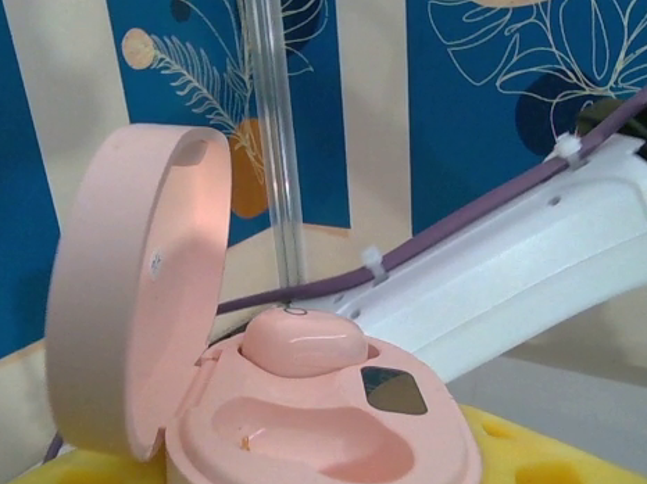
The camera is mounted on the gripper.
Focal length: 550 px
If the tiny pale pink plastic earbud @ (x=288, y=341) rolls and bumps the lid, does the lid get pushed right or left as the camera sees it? Left.
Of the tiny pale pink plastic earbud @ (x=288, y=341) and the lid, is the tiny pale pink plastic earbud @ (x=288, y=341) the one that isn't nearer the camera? Yes.
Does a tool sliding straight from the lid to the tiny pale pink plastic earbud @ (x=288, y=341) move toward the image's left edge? No.
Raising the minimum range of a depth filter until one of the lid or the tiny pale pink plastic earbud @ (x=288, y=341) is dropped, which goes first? The lid.
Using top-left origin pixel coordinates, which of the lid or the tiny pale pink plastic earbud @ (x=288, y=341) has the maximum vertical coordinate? The tiny pale pink plastic earbud.
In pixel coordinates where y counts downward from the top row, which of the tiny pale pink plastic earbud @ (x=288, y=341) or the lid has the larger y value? The tiny pale pink plastic earbud.
